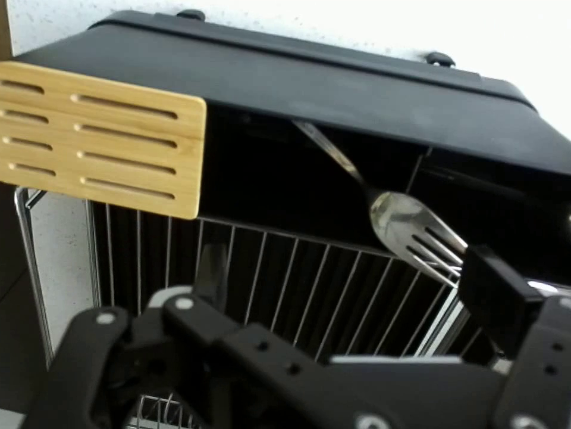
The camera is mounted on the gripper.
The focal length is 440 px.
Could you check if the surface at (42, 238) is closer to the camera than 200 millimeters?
no

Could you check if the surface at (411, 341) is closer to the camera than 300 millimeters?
no

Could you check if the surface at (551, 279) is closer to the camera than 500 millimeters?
yes

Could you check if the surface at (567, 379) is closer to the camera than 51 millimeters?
no

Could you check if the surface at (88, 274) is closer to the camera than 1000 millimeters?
yes

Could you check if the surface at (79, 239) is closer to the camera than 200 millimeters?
no

